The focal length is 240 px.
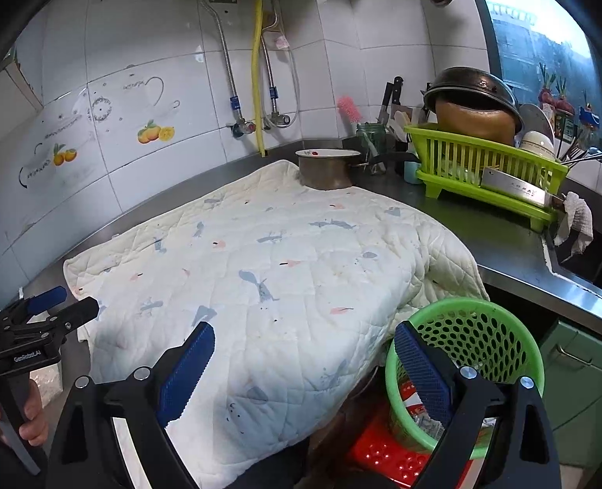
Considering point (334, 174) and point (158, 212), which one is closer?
point (158, 212)

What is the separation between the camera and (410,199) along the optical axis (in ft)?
1.811

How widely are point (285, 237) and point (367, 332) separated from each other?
243 mm

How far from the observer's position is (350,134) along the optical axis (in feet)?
2.475

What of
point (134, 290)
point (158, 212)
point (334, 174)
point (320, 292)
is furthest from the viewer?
point (334, 174)

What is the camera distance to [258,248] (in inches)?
17.20

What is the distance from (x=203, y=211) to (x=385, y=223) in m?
0.455

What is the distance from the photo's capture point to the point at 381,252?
14.62 inches

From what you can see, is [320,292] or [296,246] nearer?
[320,292]

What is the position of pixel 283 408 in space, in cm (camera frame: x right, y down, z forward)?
(-1.8, 16.1, 19.7)

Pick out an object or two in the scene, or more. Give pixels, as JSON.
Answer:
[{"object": "bin", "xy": [478, 364]}, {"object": "worktop", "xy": [510, 250]}]

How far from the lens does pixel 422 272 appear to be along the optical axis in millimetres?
370

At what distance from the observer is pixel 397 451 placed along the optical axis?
1.045 ft

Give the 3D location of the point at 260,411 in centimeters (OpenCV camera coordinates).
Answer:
(-4.0, 16.1, 19.0)

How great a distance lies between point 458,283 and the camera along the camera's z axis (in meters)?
0.355

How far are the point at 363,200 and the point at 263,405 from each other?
0.481m

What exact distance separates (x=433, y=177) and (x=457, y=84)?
0.795ft

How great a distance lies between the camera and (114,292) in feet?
1.243
